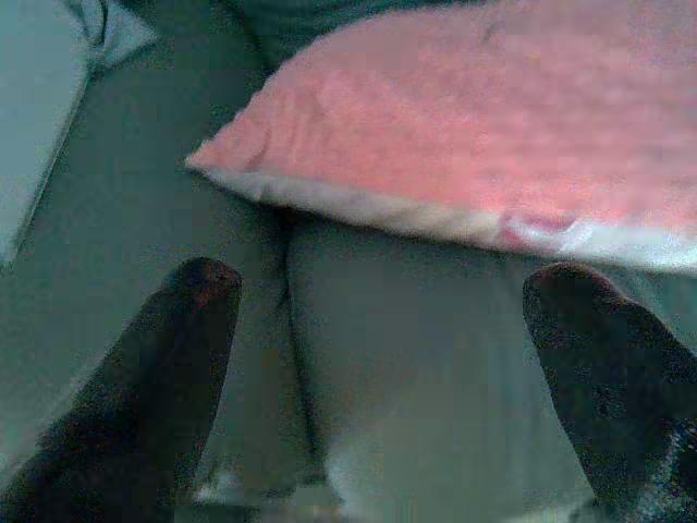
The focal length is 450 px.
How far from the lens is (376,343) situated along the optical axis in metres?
0.280

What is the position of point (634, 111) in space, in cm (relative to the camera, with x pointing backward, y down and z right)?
(-20.6, -7.1, 13.2)

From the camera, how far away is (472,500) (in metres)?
0.270

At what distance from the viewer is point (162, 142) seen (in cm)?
34.4

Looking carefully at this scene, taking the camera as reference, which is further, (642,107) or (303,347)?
(303,347)

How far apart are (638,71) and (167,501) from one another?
260mm

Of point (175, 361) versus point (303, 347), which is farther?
point (303, 347)

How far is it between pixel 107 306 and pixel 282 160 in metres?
0.137

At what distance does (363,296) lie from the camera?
30.1 cm

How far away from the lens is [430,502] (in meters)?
0.267

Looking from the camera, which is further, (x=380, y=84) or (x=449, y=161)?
(x=380, y=84)

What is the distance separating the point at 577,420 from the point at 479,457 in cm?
20.0

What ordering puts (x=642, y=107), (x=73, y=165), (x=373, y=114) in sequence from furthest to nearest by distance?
(x=73, y=165) → (x=373, y=114) → (x=642, y=107)

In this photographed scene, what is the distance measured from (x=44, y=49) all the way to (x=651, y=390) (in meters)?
0.487

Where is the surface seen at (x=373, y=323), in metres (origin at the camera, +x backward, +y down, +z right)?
(-0.288, 0.040, 0.012)

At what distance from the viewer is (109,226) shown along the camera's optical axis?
11.02 inches

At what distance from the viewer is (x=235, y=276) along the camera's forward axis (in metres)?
0.099

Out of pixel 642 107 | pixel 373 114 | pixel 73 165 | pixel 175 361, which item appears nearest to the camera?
pixel 175 361

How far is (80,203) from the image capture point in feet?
0.969

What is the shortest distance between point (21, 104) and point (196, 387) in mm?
369

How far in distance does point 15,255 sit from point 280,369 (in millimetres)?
181

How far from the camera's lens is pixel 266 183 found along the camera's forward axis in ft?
1.035

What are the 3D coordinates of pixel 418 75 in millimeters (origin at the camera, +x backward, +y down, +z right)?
(-278, -118, 41)
